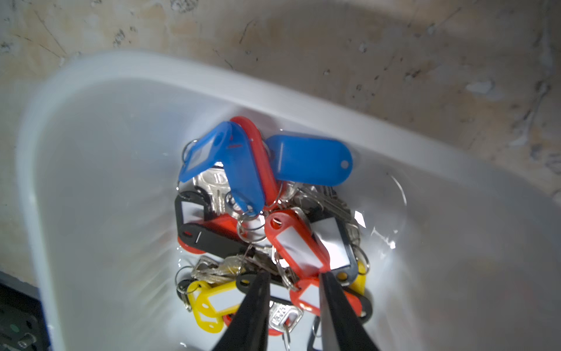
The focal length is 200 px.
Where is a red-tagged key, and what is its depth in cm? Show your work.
Position in the image: (304, 252)
Opposite edges: (282, 256), (311, 233)
Size in the image = sqrt((311 - 282)**2 + (256 - 233)**2) = 37 px
True size ~ 2.3 cm
Distance from the camera = focal length * true size / size in the image = 200 * 2.3 / 37 = 12.4 cm
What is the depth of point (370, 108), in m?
0.098
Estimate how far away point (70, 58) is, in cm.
11.5
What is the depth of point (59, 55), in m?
0.116
